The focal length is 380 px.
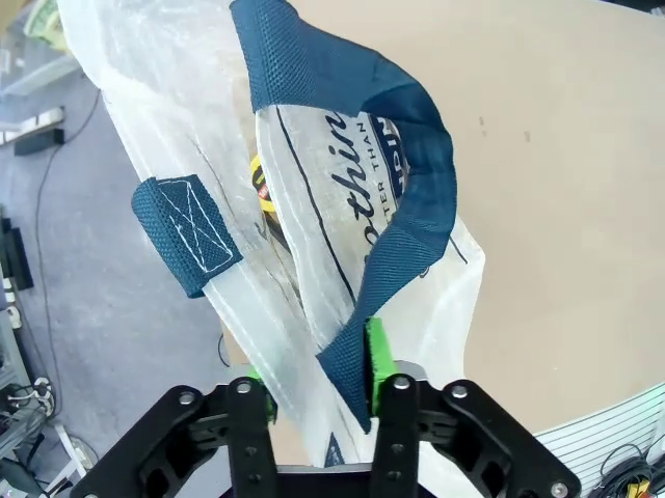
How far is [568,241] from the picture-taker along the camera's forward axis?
0.390 meters

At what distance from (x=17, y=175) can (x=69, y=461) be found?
5.426ft

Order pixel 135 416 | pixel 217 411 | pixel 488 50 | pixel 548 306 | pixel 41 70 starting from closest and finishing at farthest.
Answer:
pixel 217 411, pixel 488 50, pixel 548 306, pixel 41 70, pixel 135 416

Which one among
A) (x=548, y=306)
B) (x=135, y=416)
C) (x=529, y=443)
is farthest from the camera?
(x=135, y=416)

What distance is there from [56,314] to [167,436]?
1809mm

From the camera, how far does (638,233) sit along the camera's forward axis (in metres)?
0.385

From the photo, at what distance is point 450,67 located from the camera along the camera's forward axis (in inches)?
14.05

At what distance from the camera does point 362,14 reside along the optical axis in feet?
1.138

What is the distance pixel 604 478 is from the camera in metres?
0.655

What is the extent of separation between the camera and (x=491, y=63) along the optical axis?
1.161 feet

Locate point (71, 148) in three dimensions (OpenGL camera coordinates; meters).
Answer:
(-1.067, 0.430, -1.239)

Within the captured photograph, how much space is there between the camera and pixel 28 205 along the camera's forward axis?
1.292m

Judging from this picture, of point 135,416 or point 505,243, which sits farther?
point 135,416

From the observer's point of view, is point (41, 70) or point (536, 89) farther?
point (41, 70)

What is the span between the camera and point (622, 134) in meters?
0.361

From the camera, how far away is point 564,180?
0.377 meters

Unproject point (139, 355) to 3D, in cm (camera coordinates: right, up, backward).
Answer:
(-81.4, -43.1, -141.5)

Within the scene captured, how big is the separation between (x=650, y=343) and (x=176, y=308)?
1448 mm

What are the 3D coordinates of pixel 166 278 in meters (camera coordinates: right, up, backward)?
(-0.628, -0.094, -1.338)

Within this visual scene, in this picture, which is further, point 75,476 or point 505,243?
point 75,476

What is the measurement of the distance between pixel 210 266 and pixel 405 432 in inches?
3.04

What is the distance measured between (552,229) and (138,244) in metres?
1.360

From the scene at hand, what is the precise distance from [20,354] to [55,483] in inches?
29.99
